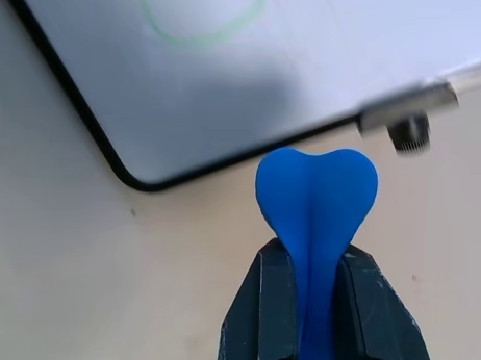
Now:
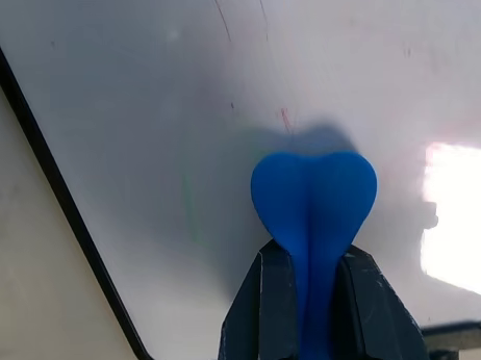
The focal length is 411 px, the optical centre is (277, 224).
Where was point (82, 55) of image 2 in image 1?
out of view
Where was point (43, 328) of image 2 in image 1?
[5, 143]
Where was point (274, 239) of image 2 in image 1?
on the gripper
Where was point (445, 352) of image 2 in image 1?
[412, 114]
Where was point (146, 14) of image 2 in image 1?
out of view
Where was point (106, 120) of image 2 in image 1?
out of view
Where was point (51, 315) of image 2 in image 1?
[11, 130]
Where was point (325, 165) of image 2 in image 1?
moved
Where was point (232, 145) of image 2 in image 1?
out of view
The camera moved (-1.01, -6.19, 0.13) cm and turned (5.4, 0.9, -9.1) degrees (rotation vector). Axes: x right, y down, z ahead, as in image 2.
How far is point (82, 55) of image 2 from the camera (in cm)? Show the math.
Same point in image 1: out of view, so can't triangulate
Depth by eye: about 11.2 cm
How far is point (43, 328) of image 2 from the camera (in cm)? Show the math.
Same point in image 1: (5, 143)
Lens distortion: small
Without the rotation = (5, 143) rotated by (-5.4, -0.9, 9.1) degrees = (14, 140)
Shift in y = 140 - 328 = -188 px
Pixels from centre = 140 - 224 = -84 px
Depth = (focal length * move down - pixels from centre * move ahead) / shift = (411 * (-6.19) - (-84) * 0.13) / (-188) = (-2544.09 - (-10.92)) / (-188) = -2533.17 / (-188) = 13.5 cm
